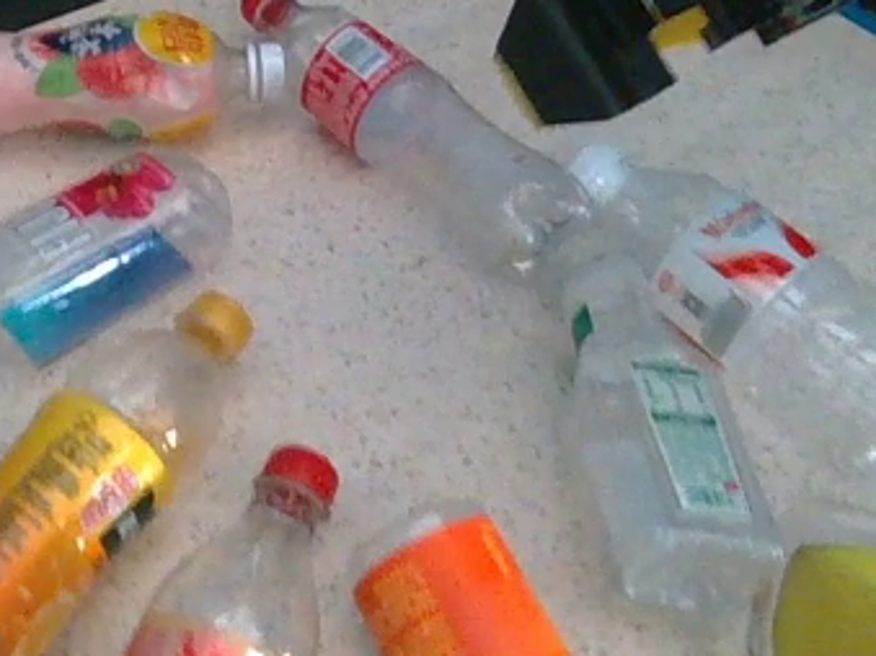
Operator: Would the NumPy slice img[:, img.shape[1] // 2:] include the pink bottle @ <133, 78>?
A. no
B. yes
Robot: A.
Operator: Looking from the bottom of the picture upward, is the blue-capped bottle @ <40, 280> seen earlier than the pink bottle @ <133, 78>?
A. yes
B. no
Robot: A.
